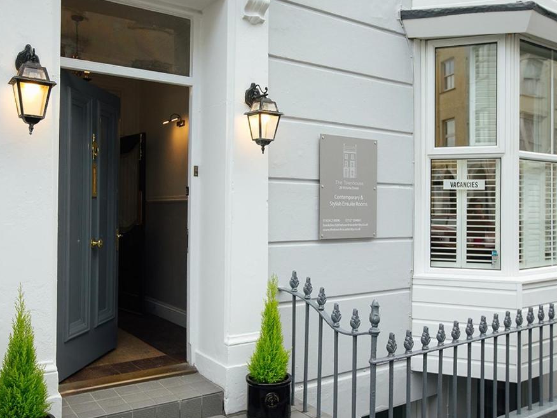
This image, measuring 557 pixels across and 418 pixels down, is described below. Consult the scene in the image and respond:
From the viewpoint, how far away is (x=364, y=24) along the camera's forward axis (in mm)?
4673

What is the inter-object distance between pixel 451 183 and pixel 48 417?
372 centimetres

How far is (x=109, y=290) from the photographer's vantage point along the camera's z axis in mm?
4734

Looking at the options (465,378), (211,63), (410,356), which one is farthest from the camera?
(465,378)

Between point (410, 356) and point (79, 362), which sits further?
point (79, 362)

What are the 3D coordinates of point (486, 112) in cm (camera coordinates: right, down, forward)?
(187, -87, 487)

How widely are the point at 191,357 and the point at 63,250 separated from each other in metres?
1.27

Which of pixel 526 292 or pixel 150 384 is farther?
pixel 526 292

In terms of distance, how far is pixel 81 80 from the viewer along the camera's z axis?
4.09 m

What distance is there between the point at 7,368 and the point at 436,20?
4.20 metres

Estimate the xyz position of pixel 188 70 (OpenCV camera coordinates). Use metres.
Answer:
(-0.71, -1.09, 4.27)

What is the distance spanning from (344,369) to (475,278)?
140cm

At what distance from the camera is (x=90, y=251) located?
437 cm

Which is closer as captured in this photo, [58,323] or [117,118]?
[58,323]

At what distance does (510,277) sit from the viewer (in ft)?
15.6

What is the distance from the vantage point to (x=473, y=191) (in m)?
4.91

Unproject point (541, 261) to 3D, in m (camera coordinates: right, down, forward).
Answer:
(2.48, 0.49, 5.12)

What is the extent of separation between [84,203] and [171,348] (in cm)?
155

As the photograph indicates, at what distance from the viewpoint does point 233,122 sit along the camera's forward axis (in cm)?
388

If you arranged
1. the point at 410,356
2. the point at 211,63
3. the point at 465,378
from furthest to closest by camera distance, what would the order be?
the point at 465,378, the point at 211,63, the point at 410,356

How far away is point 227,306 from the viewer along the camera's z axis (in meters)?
3.88

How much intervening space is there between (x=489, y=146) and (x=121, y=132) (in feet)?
15.4

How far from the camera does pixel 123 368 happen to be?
429 cm
